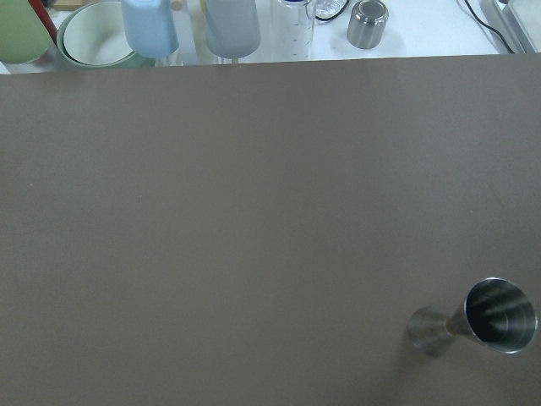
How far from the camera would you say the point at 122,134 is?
0.44 m

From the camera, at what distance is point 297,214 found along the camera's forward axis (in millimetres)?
404

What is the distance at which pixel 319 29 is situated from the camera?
65.2cm

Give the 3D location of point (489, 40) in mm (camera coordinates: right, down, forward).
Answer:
(365, -275, 652)

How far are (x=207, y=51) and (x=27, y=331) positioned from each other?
0.41 metres

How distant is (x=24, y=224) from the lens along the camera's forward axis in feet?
1.30

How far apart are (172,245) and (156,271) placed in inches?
1.11

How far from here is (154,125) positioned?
44.6cm

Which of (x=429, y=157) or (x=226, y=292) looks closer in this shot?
(x=226, y=292)

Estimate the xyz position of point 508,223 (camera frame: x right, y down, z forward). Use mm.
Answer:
(244, 19, 404)

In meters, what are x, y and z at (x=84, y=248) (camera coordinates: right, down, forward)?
(-0.183, 0.042, 0.386)

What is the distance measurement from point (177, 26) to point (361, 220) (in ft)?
1.03

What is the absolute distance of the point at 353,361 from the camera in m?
0.35

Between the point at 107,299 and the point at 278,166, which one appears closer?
the point at 107,299

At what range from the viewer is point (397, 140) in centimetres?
44.3

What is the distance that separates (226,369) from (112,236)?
0.557 feet

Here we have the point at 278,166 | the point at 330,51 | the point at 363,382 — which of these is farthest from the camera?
the point at 330,51

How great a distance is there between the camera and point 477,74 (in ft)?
1.59

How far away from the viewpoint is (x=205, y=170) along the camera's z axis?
424mm

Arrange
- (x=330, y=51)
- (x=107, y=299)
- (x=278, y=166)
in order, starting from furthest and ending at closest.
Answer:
1. (x=330, y=51)
2. (x=278, y=166)
3. (x=107, y=299)

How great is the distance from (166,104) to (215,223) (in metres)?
0.16

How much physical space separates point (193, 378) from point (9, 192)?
27.2 cm

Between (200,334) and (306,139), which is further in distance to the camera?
(306,139)
